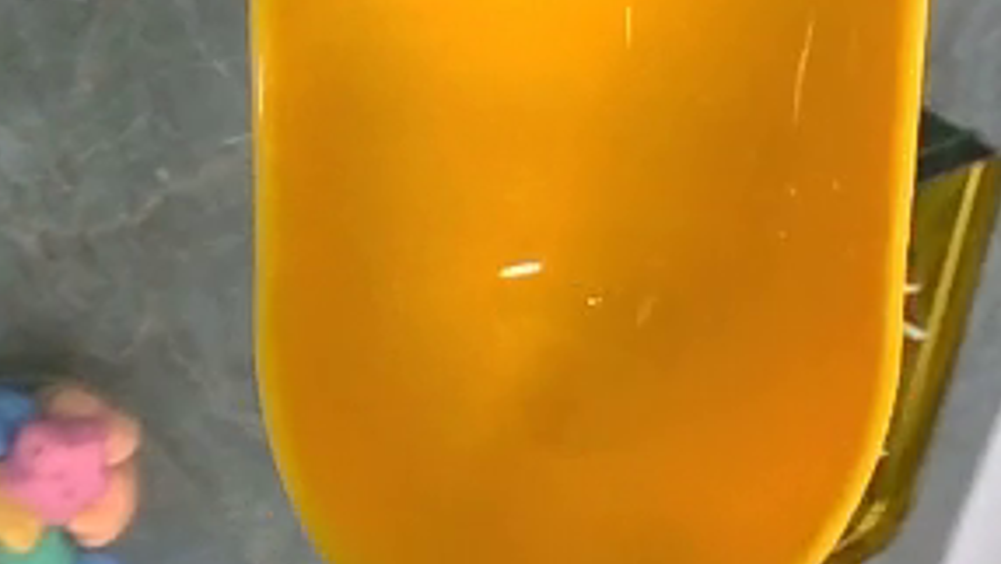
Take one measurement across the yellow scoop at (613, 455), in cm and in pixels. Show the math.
Real size ≈ 5.1 cm
Opposite edges: (278, 455), (873, 455)
Size in pixels = 873 - 278 = 595 px
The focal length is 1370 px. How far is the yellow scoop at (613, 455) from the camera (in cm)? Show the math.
Depth = focal length × real size / size in pixels = 1370 × 5.1 / 595 = 11.7 cm
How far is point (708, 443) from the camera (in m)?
0.115
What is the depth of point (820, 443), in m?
0.116
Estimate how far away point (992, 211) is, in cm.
42.1
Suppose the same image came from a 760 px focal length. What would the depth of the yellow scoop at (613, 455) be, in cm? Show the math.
Depth = focal length × real size / size in pixels = 760 × 5.1 / 595 = 6.5 cm
